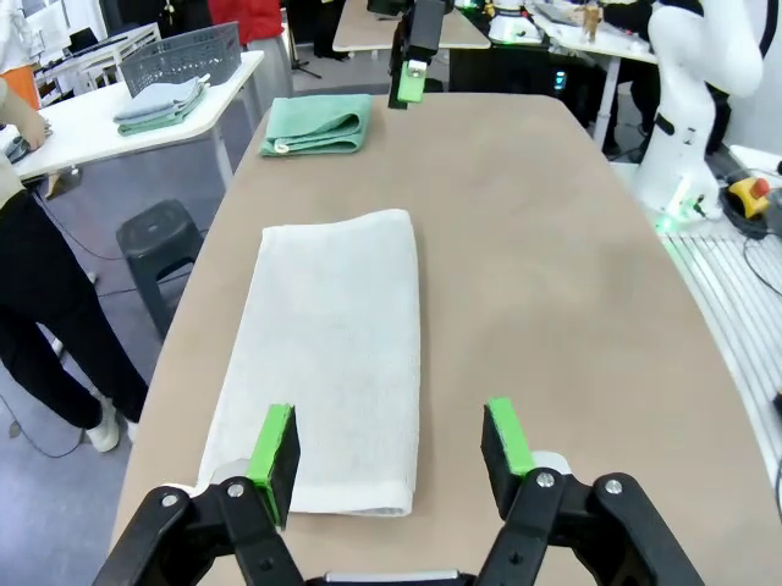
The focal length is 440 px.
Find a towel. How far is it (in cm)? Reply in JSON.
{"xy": [324, 349], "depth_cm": 41.7}
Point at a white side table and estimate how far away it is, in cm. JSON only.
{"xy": [75, 123], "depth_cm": 97.3}
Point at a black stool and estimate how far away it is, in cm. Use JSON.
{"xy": [160, 238], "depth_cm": 130.4}
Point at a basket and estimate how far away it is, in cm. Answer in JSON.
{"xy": [185, 57], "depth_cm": 90.7}
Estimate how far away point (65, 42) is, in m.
2.451
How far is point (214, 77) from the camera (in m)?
0.963
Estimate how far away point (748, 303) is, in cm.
60.7
